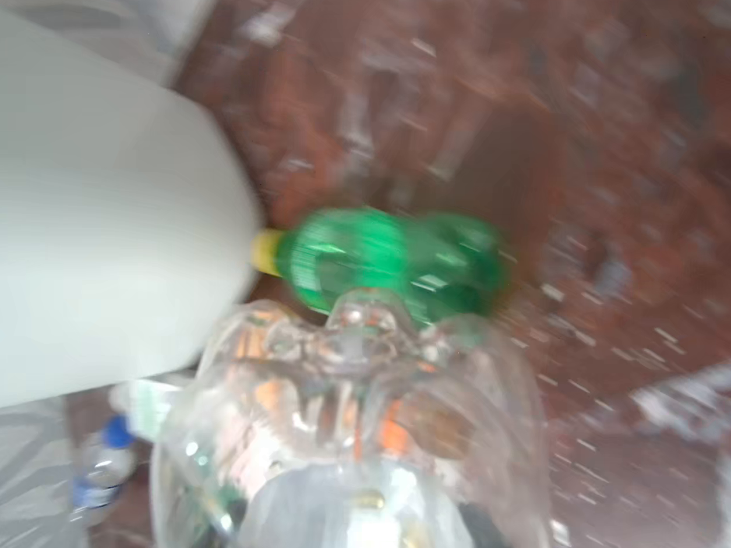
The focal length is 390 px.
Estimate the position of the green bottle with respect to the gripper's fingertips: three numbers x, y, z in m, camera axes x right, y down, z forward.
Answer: (0.040, -0.067, 0.086)
